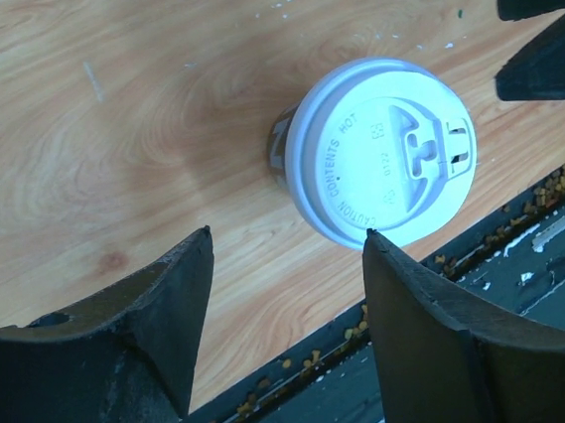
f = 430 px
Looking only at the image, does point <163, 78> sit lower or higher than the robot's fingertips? higher
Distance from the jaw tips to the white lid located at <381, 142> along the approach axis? 0.054 m
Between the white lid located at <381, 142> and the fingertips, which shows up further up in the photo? the white lid located at <381, 142>
